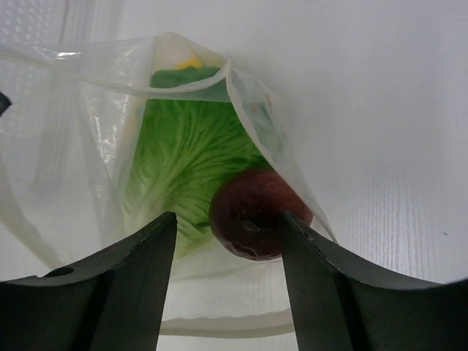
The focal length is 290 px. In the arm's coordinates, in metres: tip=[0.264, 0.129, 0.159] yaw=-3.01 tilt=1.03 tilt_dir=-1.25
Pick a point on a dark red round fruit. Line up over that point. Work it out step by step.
Dark red round fruit: pixel (247, 206)
Spot straight below the gripper: (237, 216)
Error right in the image ~ 0.006 m
Error up in the image ~ 0.006 m
Image right, in the arm's axes = (cos(yaw), sin(yaw)) = (cos(-3.01), sin(-3.01)) = (-0.991, -0.131)
Image up, in the arm's axes = (-sin(yaw), cos(yaw)) = (0.131, -0.991)
Move = error right * image right + error up * image up = 0.006 * (-0.991, -0.131) + 0.006 * (0.131, -0.991) = (-0.005, -0.007) m
New position = tip + move = (0.264, 0.129) + (-0.005, -0.007) = (0.259, 0.122) m
Length of the move = sqrt((-0.005)**2 + (-0.007)**2) = 0.009 m
Lined up before moving (within 0.02 m)? 0.009 < 0.02, so yes
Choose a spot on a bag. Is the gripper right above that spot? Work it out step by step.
Bag: pixel (77, 164)
Spot straight below the gripper: (237, 216)
Error right in the image ~ -0.248 m
Error up in the image ~ 0.063 m
Image right, in the arm's axes = (cos(yaw), sin(yaw)) = (cos(-3.01), sin(-3.01)) = (-0.991, -0.131)
Image up, in the arm's axes = (-sin(yaw), cos(yaw)) = (0.131, -0.991)
Move = error right * image right + error up * image up = -0.248 * (-0.991, -0.131) + 0.063 * (0.131, -0.991) = (0.254, -0.030) m
New position = tip + move = (0.264, 0.129) + (0.254, -0.030) = (0.518, 0.099) m
Length of the move = sqrt(0.254**2 + (-0.030)**2) = 0.256 m
Lined up (within 0.02 m)? 0.256 >= 0.02, so no
